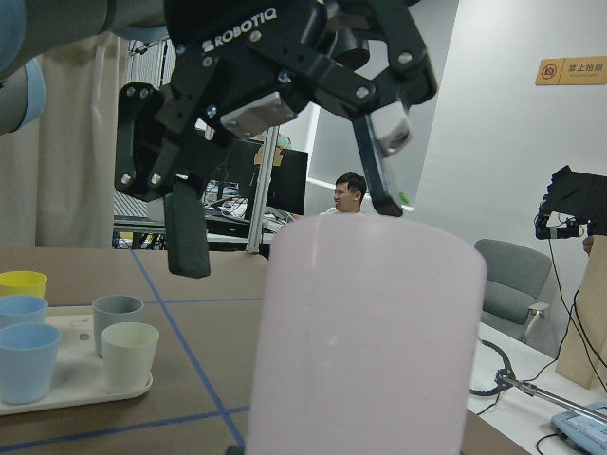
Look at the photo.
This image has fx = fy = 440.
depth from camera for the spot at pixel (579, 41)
244.9 cm

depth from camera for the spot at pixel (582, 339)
114.7 cm

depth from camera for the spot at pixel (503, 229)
278.0 cm

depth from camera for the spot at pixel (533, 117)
265.1 cm

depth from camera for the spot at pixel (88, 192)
174.9 cm

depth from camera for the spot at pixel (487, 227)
288.0 cm

